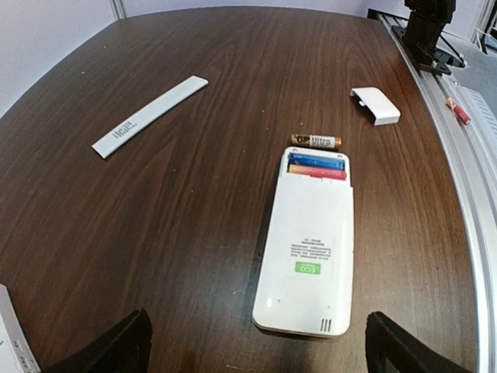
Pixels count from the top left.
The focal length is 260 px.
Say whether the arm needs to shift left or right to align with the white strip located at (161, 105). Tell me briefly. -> Hmm, left.
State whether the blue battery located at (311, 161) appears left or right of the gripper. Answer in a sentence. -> For the blue battery located at (311, 161), it's right.
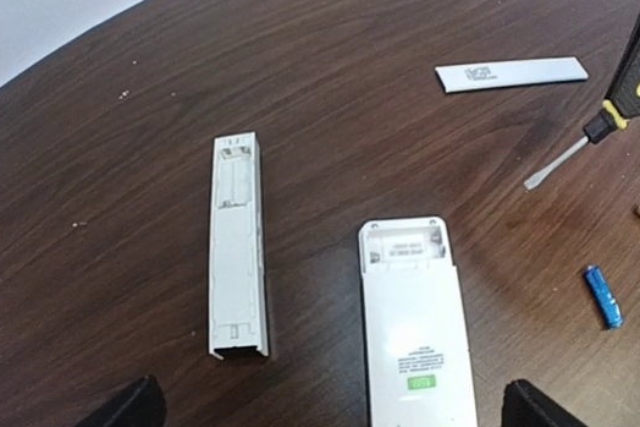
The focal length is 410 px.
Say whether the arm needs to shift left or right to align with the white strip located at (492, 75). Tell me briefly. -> Hmm, right.
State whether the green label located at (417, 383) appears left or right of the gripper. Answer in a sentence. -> For the green label located at (417, 383), it's right.
